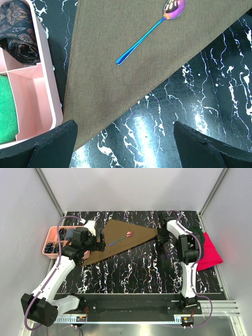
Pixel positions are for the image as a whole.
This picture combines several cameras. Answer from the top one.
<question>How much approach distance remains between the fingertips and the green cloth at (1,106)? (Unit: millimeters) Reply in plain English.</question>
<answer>Along the tool axis, the green cloth at (1,106) sits beyond the tool tip by 74mm.</answer>
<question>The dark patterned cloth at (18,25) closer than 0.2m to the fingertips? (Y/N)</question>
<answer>N.</answer>
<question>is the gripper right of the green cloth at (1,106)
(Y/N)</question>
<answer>Y.</answer>
